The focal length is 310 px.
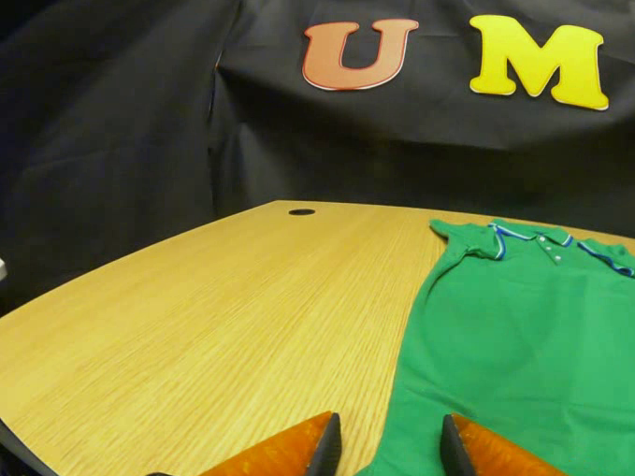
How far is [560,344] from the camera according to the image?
0.159m

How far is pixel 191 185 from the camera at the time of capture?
0.836 m

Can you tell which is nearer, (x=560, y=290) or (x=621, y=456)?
(x=621, y=456)

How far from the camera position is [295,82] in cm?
76.2

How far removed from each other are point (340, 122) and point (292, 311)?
0.649 m

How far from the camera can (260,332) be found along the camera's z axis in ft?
0.747

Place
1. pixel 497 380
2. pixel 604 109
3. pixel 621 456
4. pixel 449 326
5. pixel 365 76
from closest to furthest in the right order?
pixel 621 456, pixel 497 380, pixel 449 326, pixel 604 109, pixel 365 76

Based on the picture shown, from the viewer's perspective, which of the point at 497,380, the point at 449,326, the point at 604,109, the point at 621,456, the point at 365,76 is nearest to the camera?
the point at 621,456

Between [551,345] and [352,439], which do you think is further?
[551,345]

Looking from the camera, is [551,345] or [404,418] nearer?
[404,418]

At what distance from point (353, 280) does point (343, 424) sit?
19.2cm

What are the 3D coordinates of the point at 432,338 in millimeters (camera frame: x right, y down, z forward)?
(81, 84, 195)

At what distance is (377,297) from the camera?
27.1 centimetres

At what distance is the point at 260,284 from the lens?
31.4 centimetres

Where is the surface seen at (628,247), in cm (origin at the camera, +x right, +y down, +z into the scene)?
(60.5, -0.8, 35.5)

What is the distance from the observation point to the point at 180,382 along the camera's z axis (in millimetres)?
171

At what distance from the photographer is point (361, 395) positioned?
154 millimetres

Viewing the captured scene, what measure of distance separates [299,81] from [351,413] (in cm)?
87.7

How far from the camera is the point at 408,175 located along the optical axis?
71.0 centimetres

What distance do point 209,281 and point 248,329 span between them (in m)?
0.119

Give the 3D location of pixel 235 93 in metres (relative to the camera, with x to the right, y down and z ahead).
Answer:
(-0.297, -0.506, 0.821)

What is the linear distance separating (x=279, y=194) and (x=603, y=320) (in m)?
0.834

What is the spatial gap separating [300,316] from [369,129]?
627 millimetres
